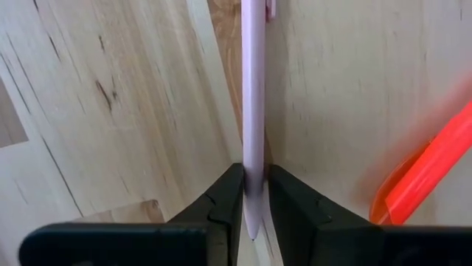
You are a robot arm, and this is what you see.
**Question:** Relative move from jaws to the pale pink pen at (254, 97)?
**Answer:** 0.003 metres left; 0.036 metres up; 0.000 metres forward

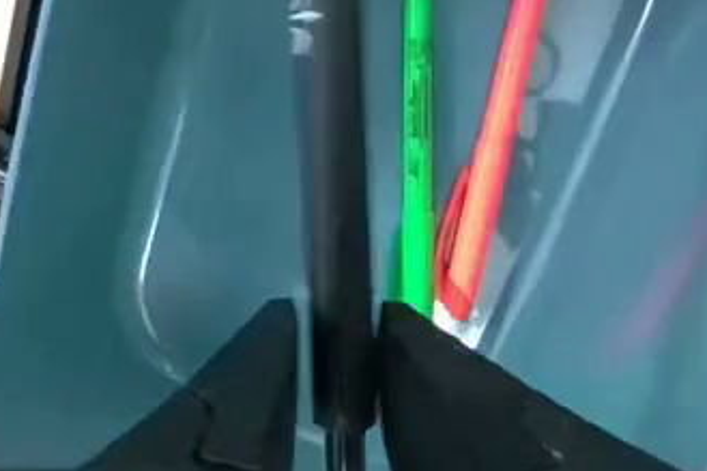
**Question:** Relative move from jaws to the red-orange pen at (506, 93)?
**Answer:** 0.065 metres right; 0.013 metres up; 0.139 metres forward

